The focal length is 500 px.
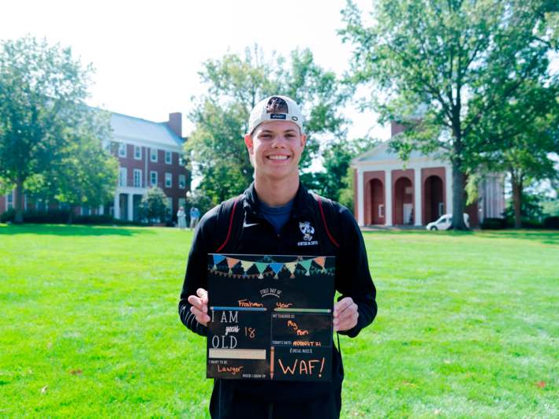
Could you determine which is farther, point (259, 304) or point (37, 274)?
point (37, 274)

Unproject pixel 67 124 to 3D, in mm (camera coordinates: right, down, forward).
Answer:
(-16610, -6698, 39284)

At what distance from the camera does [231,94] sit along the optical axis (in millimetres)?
50318

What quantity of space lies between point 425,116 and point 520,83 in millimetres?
6633

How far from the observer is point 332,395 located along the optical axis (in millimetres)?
2584

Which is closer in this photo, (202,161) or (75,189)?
(75,189)

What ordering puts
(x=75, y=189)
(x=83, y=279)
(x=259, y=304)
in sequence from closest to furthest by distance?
(x=259, y=304), (x=83, y=279), (x=75, y=189)

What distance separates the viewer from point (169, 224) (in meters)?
59.4

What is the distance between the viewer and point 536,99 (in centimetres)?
3256

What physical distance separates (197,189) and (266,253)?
196 ft

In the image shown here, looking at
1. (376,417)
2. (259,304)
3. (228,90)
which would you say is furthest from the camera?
(228,90)

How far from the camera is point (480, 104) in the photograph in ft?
117

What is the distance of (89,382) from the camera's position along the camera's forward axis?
5044 mm

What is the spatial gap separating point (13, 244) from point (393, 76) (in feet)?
92.3

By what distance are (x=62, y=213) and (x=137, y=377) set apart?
1981 inches

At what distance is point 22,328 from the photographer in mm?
6692

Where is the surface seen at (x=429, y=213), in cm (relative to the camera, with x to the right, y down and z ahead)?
(1660, 39, 5581)

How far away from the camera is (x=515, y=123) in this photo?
109 feet

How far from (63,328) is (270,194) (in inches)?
209

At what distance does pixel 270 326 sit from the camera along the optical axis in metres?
2.35

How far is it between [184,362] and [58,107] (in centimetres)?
3772

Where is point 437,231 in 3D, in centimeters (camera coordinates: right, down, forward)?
(1148, 163, 3650)

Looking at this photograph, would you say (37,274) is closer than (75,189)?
Yes
